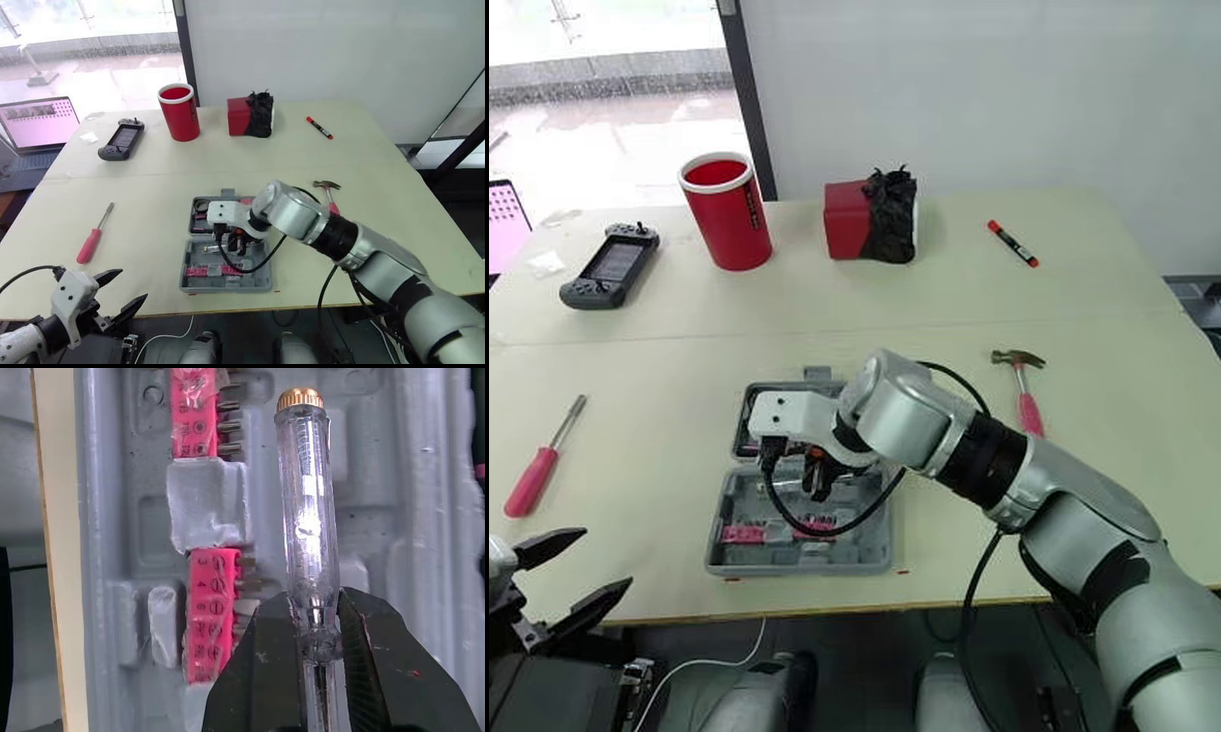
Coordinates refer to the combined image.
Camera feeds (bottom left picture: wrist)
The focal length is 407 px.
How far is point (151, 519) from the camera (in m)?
0.153
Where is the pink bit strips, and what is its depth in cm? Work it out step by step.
Pixel: (197, 395)
Edge pixels: (171, 392), (216, 390)
Size in the image = sqrt((216 - 171)**2 + (392 - 390)**2) = 45 px
Real size ~ 1.6 cm
Distance = focal length * real size / size in the image = 407 * 1.6 / 45 = 14.5 cm
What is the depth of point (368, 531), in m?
0.134
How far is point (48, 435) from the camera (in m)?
0.160
